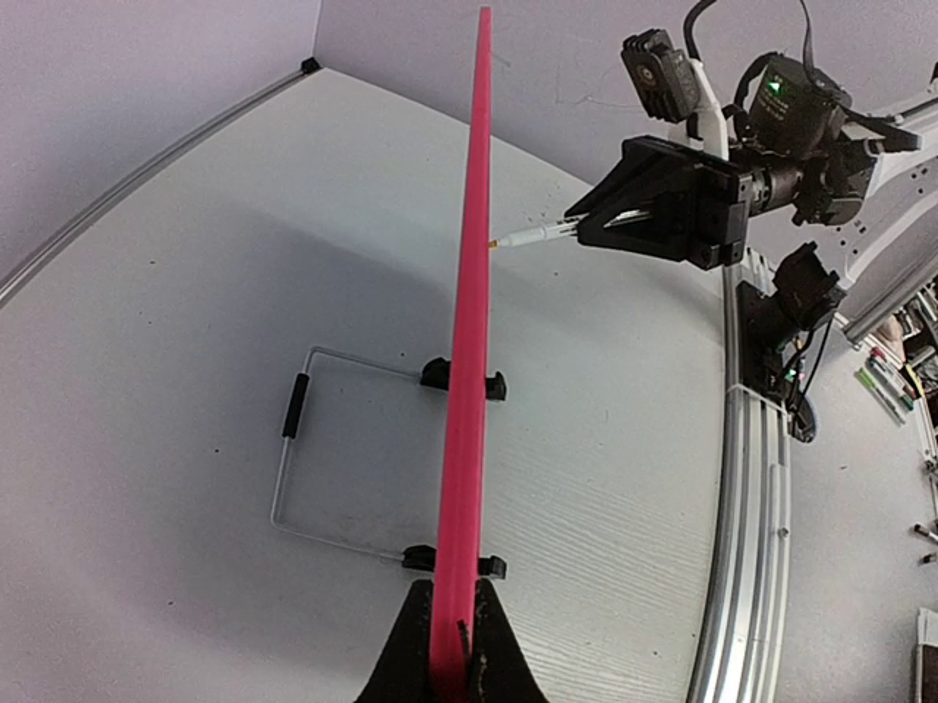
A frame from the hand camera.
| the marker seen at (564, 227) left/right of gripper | right |
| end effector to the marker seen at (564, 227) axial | 8.5 inches |
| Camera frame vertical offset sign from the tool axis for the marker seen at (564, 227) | up |
